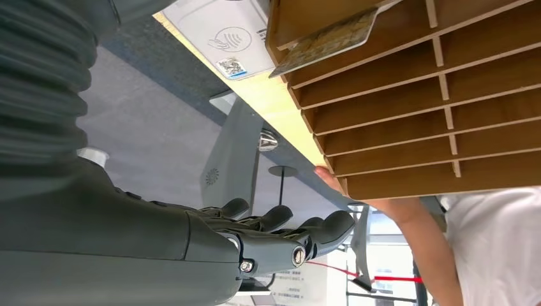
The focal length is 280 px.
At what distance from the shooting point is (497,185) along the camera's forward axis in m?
0.21

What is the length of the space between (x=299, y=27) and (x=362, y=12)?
0.04 metres

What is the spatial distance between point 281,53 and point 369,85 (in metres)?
0.07

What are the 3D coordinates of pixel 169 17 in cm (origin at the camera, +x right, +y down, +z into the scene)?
(-8.2, -11.4, 22.3)

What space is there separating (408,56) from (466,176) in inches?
4.56

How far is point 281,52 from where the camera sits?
7.89 inches

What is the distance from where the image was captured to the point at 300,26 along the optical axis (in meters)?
0.19

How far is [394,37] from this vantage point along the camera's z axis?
17.2 cm

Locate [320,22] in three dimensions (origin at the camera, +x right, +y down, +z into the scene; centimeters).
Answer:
(3.4, -8.9, 18.2)

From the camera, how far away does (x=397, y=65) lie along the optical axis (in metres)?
0.19

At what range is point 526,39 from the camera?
148 mm

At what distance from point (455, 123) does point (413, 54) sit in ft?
0.20

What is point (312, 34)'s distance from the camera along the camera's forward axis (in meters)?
0.18

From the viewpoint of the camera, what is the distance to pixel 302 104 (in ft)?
0.71

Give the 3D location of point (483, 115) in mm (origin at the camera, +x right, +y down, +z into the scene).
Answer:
(149, -29, 189)

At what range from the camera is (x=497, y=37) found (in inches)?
6.19
